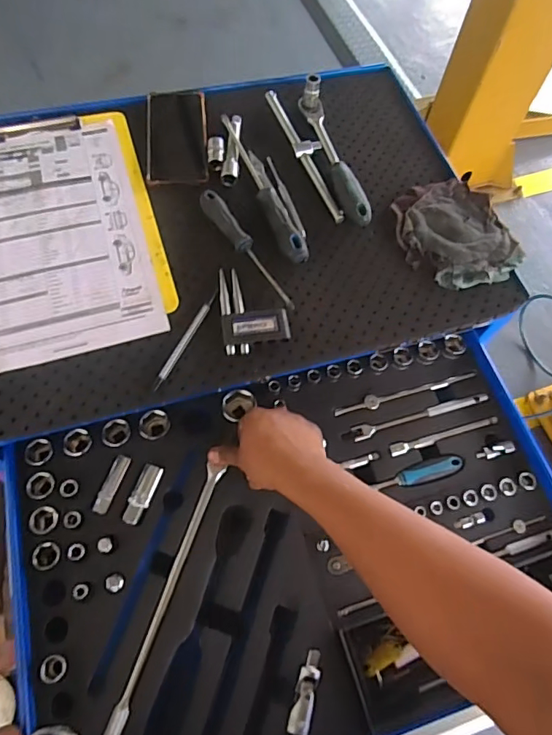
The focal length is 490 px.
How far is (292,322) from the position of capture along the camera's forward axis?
0.564m

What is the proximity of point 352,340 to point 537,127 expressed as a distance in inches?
85.44

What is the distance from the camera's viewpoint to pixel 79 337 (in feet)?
1.774

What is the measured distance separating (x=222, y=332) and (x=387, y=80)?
0.519m

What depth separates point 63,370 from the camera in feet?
1.726

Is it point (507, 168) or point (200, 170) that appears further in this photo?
point (507, 168)

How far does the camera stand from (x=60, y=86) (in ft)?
6.978

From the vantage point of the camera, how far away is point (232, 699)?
484 millimetres

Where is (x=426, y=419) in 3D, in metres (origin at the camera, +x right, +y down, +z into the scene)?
(0.188, 0.064, 0.612)

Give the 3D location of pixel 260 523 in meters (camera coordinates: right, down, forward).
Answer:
(-0.017, 0.171, 0.549)

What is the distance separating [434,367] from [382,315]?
12.5 centimetres

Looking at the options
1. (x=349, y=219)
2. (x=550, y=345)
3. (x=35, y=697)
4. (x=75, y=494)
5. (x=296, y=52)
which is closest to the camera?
(x=35, y=697)

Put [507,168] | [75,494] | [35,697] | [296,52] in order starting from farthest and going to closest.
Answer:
1. [296,52]
2. [507,168]
3. [75,494]
4. [35,697]

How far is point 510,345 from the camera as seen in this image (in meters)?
1.649

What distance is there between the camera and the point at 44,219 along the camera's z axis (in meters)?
0.598

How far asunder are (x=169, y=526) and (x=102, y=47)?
2430 millimetres

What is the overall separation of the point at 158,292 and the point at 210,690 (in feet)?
1.363

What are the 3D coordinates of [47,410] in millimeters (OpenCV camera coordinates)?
(-234, 44, 510)

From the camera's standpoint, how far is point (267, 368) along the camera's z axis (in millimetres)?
543

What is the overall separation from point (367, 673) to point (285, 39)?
2.572 metres

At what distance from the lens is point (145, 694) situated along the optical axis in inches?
18.94

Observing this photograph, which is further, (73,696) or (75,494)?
(75,494)
